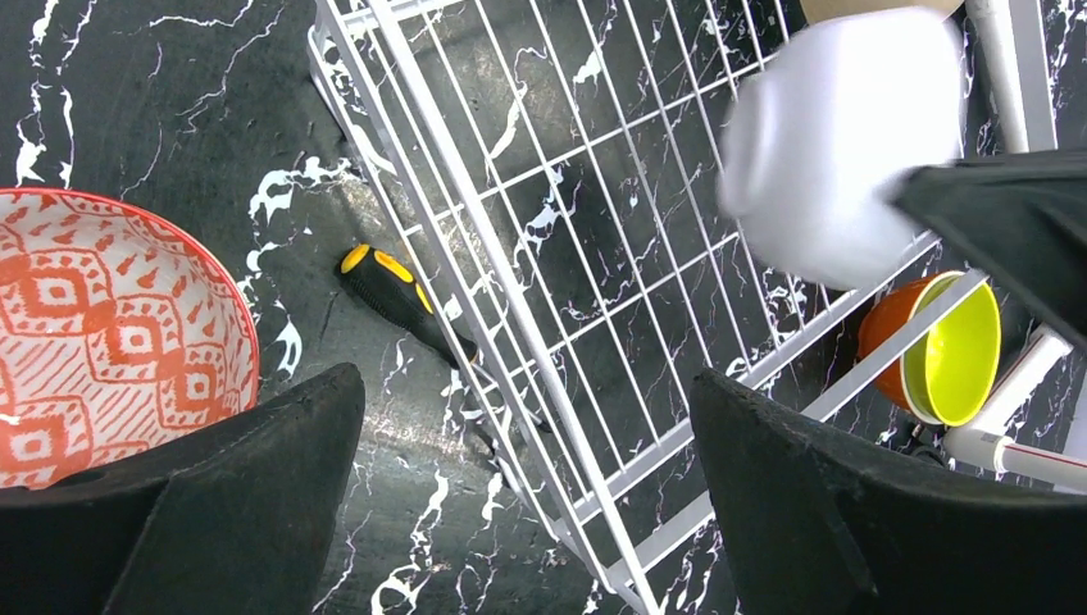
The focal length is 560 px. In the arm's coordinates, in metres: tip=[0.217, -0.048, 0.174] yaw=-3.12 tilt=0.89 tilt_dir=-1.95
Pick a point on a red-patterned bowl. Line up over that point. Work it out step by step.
Red-patterned bowl: pixel (130, 361)
Going straight down, the gripper lands at: (404, 326)
Error right in the image: about -0.112 m
Error up in the image: about -0.008 m
Image right, in the arm's axes = (cos(yaw), sin(yaw)) = (cos(-3.12), sin(-3.12)) = (-1.000, -0.022)
Image up, in the arm's axes = (-sin(yaw), cos(yaw)) = (0.022, -1.000)
Move = error right * image right + error up * image up = -0.112 * (-1.000, -0.022) + (-0.008) * (0.022, -1.000) = (0.112, 0.010) m
Target = tip + move = (0.217, -0.048) + (0.112, 0.010) = (0.329, -0.038) m
Length of the move = sqrt(0.112^2 + 0.010^2) = 0.112 m
Lined up before the move (within 0.02 m)? 0.112 >= 0.02, so no
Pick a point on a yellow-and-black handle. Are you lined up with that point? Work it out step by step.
Yellow-and-black handle: pixel (378, 278)
Going straight down, the gripper lands at: (404, 326)
Error right in the image: about -0.012 m
Error up in the image: about 0.024 m
Image right, in the arm's axes = (cos(yaw), sin(yaw)) = (cos(-3.12), sin(-3.12)) = (-1.000, -0.022)
Image up, in the arm's axes = (-sin(yaw), cos(yaw)) = (0.022, -1.000)
Move = error right * image right + error up * image up = -0.012 * (-1.000, -0.022) + 0.024 * (0.022, -1.000) = (0.013, -0.024) m
Target = tip + move = (0.217, -0.048) + (0.013, -0.024) = (0.230, -0.072) m
Length of the move = sqrt(0.013^2 + (-0.024)^2) = 0.027 m
Lined up (within 0.02 m)? 0.027 >= 0.02, so no
